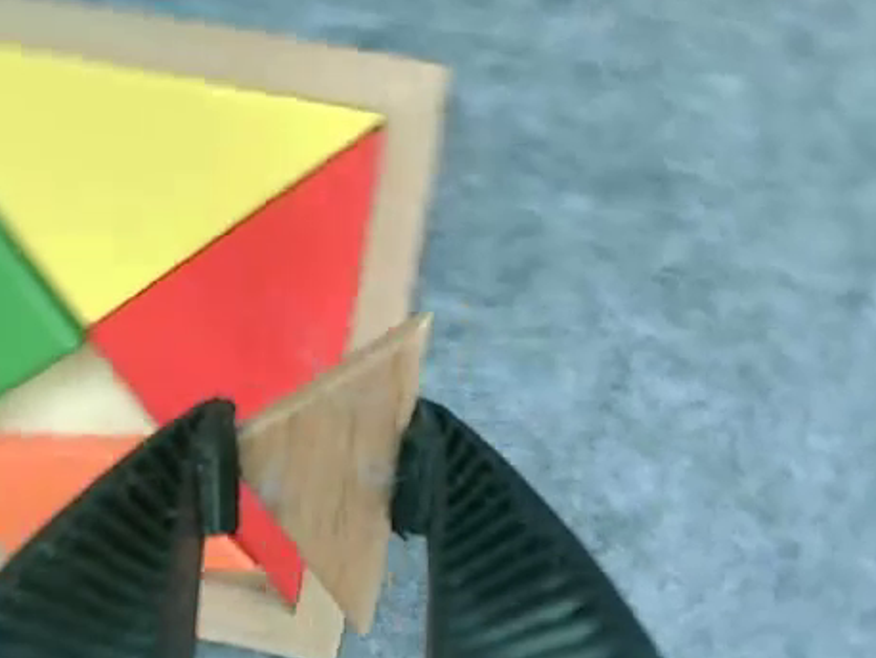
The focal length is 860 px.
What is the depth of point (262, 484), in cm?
11.6
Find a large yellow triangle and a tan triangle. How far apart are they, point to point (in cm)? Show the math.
Large yellow triangle: pixel (117, 169), depth ≈ 15.6 cm
Tan triangle: pixel (299, 471), depth ≈ 11.7 cm
Offset in the image plane ≈ 5.7 cm
Depth offset = 15.6 - 11.7 = 3.9 cm
Distance = √(offset in the image plane² + depth offset²) = √(5.7² + 3.9²) = 6.9 cm
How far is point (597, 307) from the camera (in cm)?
16.5
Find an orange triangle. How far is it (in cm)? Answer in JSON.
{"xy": [10, 481], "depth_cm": 17.0}
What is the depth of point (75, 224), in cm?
15.9
